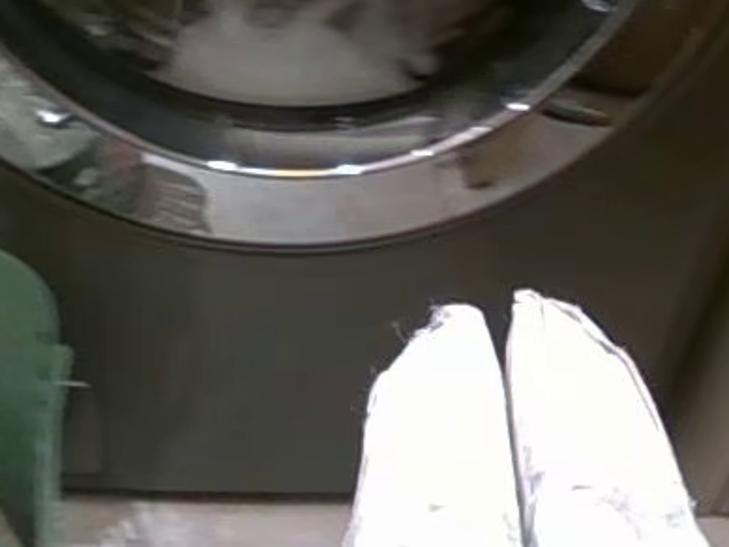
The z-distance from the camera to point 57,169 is 79.4 centimetres.
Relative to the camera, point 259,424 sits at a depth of 99.9 centimetres.
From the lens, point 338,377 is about 96.4 centimetres away.
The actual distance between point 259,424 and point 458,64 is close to 36.4 centimetres.
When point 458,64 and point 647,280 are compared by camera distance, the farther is point 647,280.
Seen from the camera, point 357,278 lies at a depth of 89.0 centimetres.
